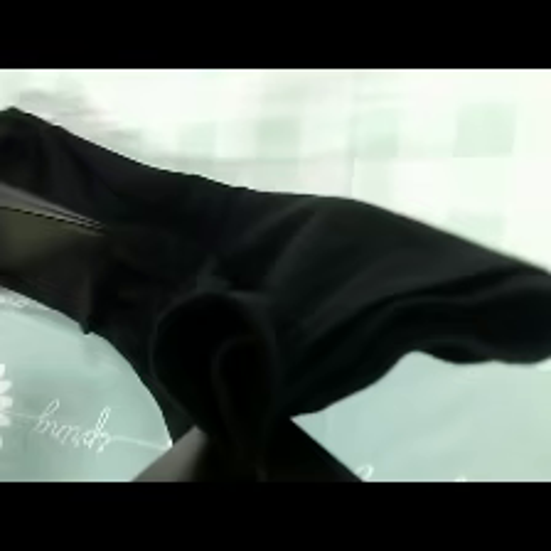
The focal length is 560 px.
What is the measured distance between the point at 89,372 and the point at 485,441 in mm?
355

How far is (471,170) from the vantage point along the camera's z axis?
400 mm

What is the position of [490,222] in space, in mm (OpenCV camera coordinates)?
(175, -58, 393)

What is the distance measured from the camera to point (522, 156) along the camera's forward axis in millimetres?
386

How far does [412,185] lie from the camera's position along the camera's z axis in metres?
0.418

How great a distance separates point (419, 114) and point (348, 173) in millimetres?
66

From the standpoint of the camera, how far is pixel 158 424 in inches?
20.17

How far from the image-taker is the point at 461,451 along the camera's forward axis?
1.301ft

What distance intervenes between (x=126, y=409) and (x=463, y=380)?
0.298 metres

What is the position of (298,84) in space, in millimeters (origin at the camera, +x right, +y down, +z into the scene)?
(49, -182, 463)

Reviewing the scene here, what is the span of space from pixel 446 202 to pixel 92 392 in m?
0.361

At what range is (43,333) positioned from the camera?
0.578 metres

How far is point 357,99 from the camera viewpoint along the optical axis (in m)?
0.440

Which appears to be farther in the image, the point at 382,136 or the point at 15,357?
the point at 15,357

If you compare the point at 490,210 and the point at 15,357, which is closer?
the point at 490,210

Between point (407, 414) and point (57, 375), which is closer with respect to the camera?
point (407, 414)

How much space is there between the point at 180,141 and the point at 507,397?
1.127 feet

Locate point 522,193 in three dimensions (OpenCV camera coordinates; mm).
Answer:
(193, -77, 385)

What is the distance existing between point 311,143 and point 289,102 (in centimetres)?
4.2

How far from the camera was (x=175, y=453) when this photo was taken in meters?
0.147

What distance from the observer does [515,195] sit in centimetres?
38.6
